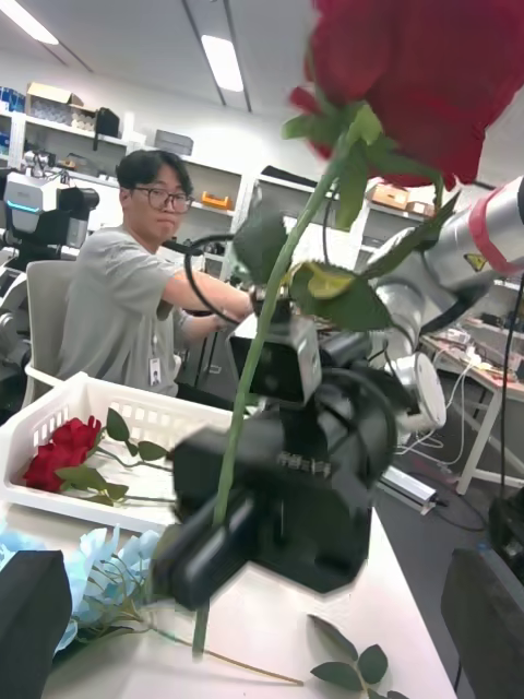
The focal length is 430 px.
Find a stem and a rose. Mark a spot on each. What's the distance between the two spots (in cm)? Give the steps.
Stem: at (164, 635), depth ~ 46.9 cm
Rose: at (73, 442), depth ~ 64.8 cm
Difference in the image plane ~ 24.9 cm
Depth difference = 64.8 - 46.9 = 17.9 cm
Straight-line distance = sqrt(difference in the image plane**2 + depth difference**2) = sqrt(24.9**2 + 17.9**2) = 30.7 cm
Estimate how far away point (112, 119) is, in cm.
476.0
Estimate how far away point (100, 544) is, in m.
0.46
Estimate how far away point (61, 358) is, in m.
1.19
